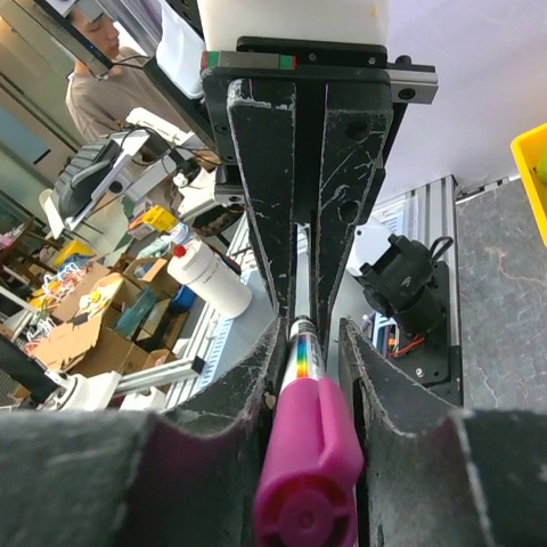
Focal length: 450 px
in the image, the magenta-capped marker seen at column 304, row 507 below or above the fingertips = below
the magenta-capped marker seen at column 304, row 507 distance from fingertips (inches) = 3.5
